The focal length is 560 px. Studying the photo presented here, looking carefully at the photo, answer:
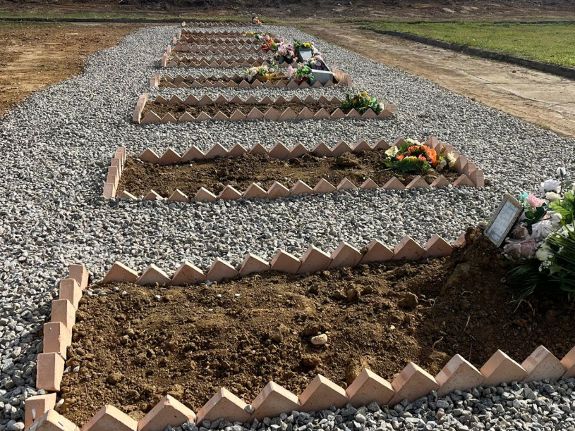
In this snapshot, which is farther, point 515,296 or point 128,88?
point 128,88

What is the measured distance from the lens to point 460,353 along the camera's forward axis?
11.8ft

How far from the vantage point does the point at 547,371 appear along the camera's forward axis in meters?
3.29

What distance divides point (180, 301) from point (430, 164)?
13.7 feet

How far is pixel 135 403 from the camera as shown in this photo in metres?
3.31

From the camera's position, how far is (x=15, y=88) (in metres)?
13.2

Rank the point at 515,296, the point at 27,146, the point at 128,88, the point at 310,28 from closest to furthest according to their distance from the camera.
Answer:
1. the point at 515,296
2. the point at 27,146
3. the point at 128,88
4. the point at 310,28

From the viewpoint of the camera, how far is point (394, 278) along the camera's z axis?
443cm

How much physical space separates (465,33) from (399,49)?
633cm

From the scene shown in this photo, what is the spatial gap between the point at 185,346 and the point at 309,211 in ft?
8.78

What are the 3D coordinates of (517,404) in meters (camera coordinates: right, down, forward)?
(1.31, 1.08, 3.09)

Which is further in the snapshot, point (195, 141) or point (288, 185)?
point (195, 141)

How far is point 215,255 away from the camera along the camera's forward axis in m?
5.17

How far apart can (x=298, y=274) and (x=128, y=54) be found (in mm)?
14756

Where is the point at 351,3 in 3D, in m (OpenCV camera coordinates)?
(4.44, -14.57, 39.14)

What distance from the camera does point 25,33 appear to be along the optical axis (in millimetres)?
23883

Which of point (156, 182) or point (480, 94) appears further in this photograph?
point (480, 94)

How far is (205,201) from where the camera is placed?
6375 millimetres

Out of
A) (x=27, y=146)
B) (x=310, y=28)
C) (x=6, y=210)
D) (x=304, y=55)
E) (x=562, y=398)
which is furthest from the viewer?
(x=310, y=28)

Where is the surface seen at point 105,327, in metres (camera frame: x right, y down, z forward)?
(-1.26, 0.78, 3.98)

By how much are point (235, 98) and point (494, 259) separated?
782cm

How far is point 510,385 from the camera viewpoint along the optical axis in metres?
3.25

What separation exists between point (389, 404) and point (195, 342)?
1356 millimetres
